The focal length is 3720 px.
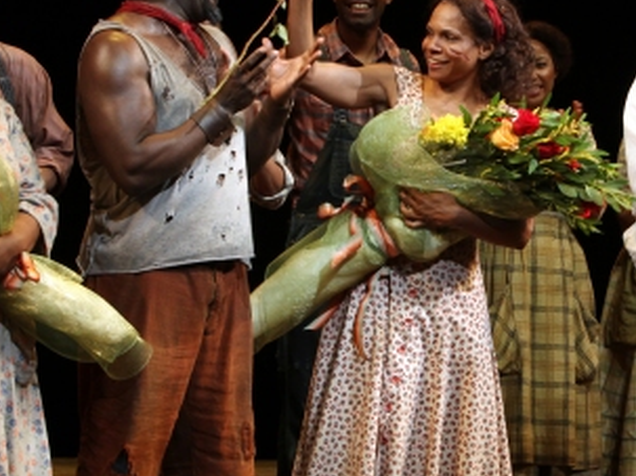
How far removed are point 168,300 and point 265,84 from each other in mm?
568

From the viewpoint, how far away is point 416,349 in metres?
9.68

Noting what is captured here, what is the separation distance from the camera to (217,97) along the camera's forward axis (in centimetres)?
882

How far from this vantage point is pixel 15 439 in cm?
873

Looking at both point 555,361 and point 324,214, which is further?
point 555,361

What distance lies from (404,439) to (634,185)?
0.96m

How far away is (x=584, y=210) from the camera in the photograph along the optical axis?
9.77 meters

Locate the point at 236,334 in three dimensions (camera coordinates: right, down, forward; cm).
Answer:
(-20, 24, 925)

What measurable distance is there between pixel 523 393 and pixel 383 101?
241 cm

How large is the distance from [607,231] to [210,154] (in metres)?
9.72

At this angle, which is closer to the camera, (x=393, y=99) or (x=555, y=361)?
(x=393, y=99)

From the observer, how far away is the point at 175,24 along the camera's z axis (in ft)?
30.1

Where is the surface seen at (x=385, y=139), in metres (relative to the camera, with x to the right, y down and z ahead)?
(0.18, -0.26, 9.72)

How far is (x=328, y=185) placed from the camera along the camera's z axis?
11.8m

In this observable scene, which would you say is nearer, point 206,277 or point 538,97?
point 206,277

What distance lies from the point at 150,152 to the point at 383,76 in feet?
4.70

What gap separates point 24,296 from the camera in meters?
8.64

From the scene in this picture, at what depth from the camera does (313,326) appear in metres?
9.91

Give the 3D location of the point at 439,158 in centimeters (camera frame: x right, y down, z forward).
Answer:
(32, -21, 965)

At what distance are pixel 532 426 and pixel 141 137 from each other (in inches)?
146

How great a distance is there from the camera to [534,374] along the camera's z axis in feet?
40.2
